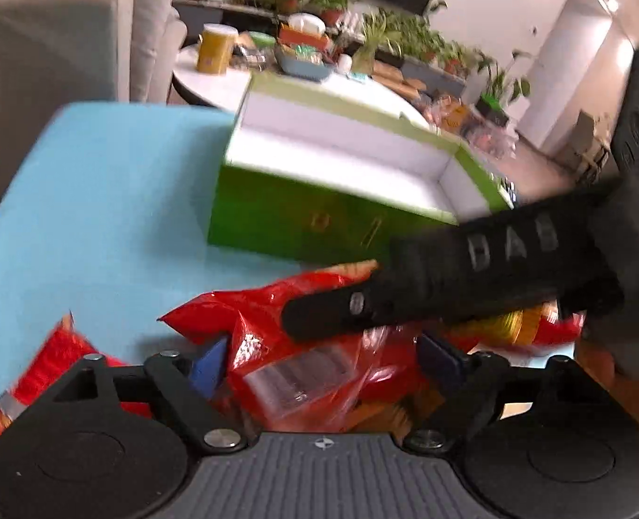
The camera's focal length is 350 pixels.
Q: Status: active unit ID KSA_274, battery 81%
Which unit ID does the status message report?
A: The status message reports unit ID KSA_274.
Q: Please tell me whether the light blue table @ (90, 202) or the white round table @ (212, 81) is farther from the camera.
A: the white round table
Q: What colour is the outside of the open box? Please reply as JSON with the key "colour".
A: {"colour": "green"}
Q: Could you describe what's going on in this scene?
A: A black gripper is reaching over shiny red packets on a light blue surface, with an open green box just behind them. Further back there is a round white table holding a yellow cup and other items, with potted plants beyond it.
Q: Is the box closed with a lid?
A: No, it's open.
